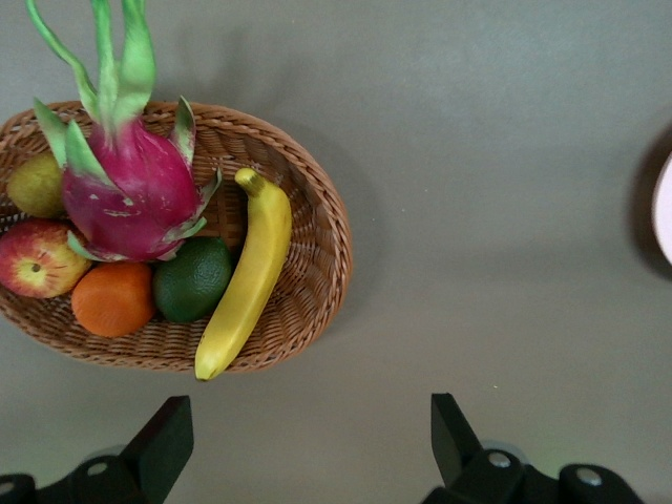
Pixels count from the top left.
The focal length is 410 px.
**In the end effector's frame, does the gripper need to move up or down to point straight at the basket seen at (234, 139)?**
up

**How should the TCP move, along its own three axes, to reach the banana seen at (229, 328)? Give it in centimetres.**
left: 8.5 centimetres, down: 3.0 centimetres, forward: 19.8 centimetres

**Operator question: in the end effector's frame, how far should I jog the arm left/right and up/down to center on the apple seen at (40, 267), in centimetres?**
left: 23.8 centimetres, up: 2.8 centimetres

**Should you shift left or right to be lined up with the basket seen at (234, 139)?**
left

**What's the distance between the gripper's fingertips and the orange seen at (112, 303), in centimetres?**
approximately 26.4 centimetres

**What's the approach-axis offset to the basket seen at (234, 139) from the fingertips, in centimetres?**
approximately 19.7 centimetres

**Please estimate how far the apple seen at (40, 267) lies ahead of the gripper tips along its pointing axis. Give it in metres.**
approximately 0.181 metres

